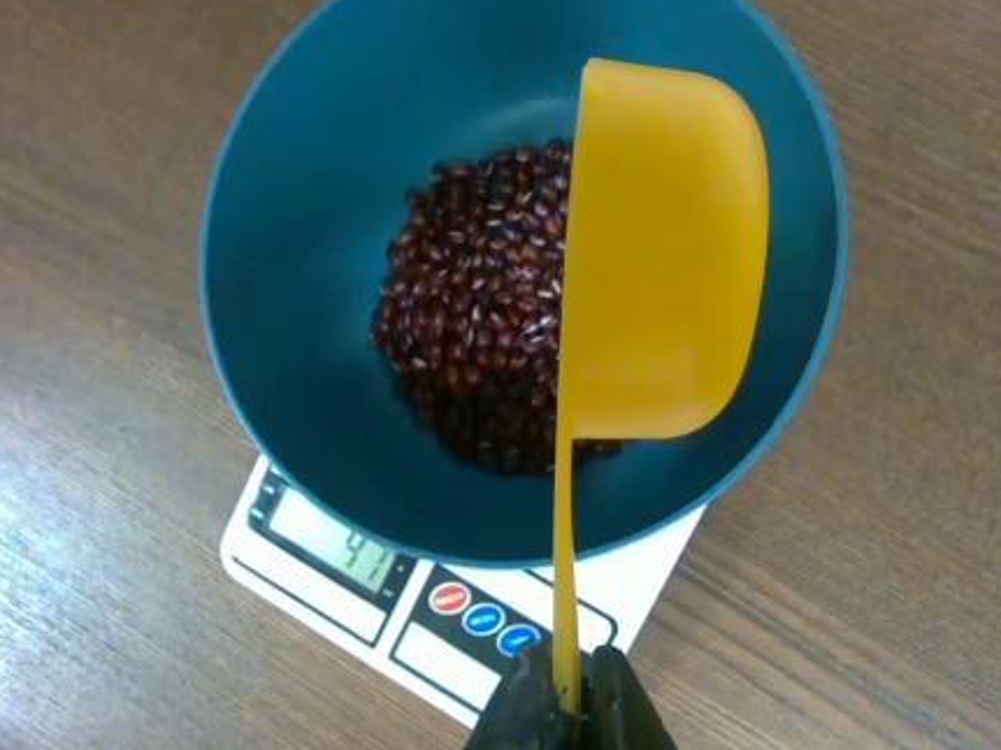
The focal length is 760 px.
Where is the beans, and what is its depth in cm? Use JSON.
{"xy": [472, 291], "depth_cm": 25.3}
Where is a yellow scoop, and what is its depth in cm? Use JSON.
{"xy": [656, 244], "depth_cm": 11.6}
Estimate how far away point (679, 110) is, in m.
0.115
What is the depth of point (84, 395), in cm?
31.9
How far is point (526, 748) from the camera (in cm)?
6.6
